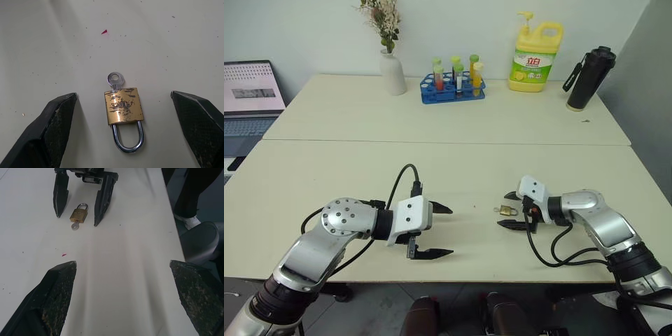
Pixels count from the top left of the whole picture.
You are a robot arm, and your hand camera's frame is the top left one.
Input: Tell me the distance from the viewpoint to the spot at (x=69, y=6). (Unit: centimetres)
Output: It's 14.9 cm away.
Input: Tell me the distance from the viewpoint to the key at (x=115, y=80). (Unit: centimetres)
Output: It's 11.0 cm away.
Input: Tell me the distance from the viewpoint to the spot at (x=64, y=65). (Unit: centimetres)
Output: It's 12.0 cm away.
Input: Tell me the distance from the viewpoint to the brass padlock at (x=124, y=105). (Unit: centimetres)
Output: It's 9.3 cm away.
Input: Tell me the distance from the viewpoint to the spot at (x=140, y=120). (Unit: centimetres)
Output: It's 9.1 cm away.
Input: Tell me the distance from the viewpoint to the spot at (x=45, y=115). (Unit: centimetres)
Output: It's 6.7 cm away.
